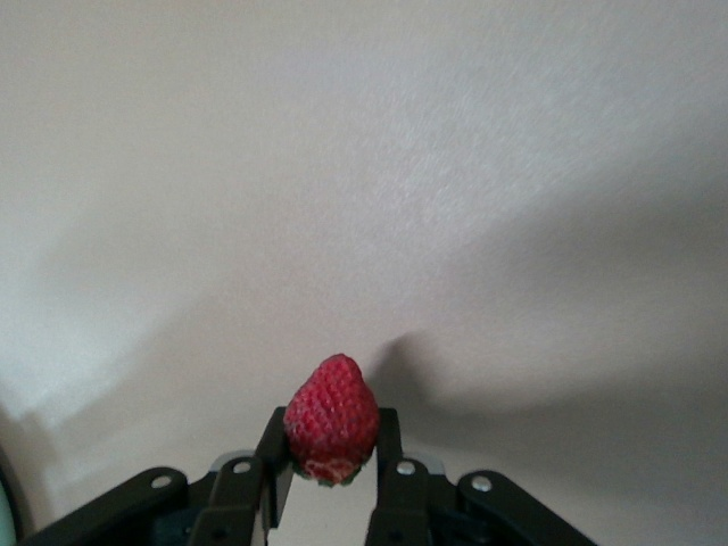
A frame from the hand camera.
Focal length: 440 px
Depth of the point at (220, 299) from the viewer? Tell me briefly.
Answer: 21.2 centimeters, roughly.
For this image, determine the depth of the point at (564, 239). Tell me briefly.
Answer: It's about 14.0 centimeters away.
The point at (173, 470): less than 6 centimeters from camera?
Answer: no
